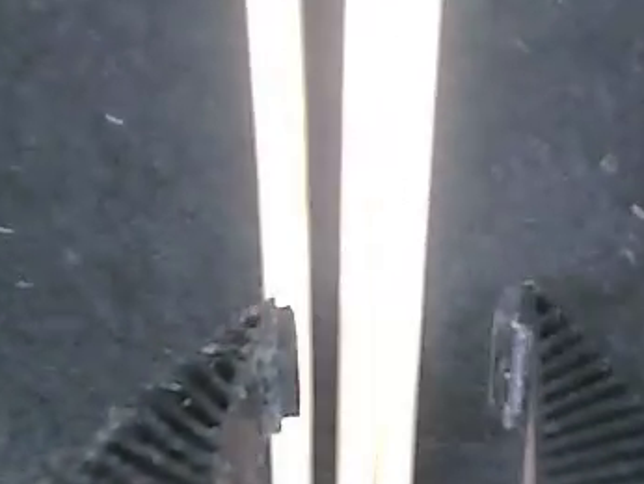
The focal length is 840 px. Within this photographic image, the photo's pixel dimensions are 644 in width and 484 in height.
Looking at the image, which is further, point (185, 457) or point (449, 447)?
point (449, 447)

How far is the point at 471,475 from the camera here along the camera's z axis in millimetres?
158

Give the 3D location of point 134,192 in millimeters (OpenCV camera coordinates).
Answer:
(-29, -8, 135)

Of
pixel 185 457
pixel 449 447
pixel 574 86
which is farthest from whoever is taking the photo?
pixel 449 447

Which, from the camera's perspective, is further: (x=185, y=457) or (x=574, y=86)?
(x=574, y=86)

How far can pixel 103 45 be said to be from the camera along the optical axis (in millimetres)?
125

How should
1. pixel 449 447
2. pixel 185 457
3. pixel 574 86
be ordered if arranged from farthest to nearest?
pixel 449 447 > pixel 574 86 > pixel 185 457

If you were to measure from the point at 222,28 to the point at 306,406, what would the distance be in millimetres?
64

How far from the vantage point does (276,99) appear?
0.123 meters

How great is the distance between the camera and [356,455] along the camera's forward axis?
0.150m

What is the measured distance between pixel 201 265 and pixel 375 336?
0.101 feet

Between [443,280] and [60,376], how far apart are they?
6.8cm

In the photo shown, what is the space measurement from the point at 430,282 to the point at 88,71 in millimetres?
63

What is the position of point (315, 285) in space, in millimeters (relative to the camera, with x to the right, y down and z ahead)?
(-1, 7, 136)

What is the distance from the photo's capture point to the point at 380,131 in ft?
0.410

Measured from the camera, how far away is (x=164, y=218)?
136mm

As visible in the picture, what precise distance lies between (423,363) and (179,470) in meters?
0.059

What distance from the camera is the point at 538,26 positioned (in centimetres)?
12.2

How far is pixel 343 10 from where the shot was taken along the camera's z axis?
117mm

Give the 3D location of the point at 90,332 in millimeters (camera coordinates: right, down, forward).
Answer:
(-39, 15, 146)

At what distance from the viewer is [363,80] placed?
12.1cm

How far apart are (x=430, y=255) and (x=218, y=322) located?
3.8cm
